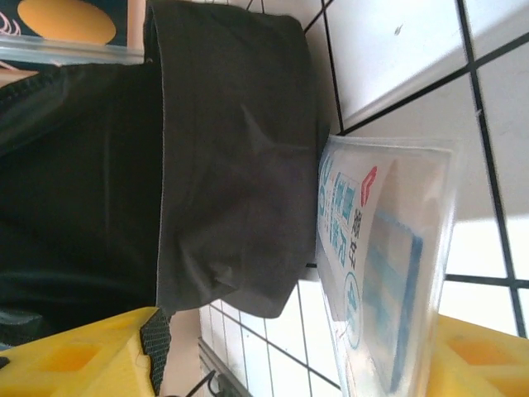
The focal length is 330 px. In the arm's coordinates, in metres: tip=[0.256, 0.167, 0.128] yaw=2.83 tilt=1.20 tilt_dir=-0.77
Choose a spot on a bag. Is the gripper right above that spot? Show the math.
Bag: pixel (184, 157)
Spot straight below the gripper: (521, 273)
Offset right in the image ~ -0.095 m
Offset up in the image ~ 0.057 m
Image right, in the arm's axes = (cos(yaw), sin(yaw)) = (cos(2.83), sin(2.83)) = (-0.952, 0.307)
Image up, in the arm's axes = (-sin(yaw), cos(yaw)) = (-0.307, -0.952)
Move = offset right * image right + offset up * image up = -0.095 * (-0.952, 0.307) + 0.057 * (-0.307, -0.952) = (0.073, -0.083) m
Goal = tip + move = (0.256, 0.167) + (0.073, -0.083) = (0.329, 0.084) m
Distance to move = sqrt(0.073**2 + (-0.083)**2) = 0.111 m
Lined up (within 0.02 m)? 0.111 >= 0.02, so no
